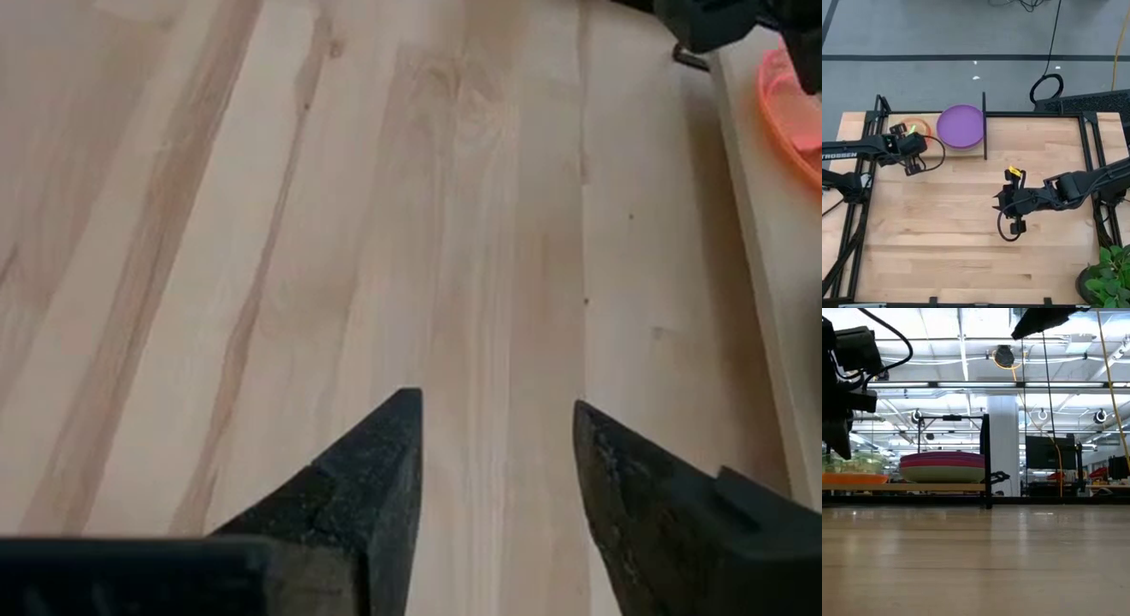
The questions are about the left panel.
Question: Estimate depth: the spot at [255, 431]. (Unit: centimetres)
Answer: 29.2 centimetres.

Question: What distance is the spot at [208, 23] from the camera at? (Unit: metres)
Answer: 0.391 metres or so.

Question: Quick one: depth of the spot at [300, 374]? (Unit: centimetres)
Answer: Roughly 30.9 centimetres.

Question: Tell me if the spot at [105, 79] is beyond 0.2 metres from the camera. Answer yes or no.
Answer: yes

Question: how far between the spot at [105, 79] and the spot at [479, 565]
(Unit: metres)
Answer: About 0.333 metres apart.

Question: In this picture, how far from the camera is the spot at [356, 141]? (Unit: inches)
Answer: About 15.0 inches from the camera.

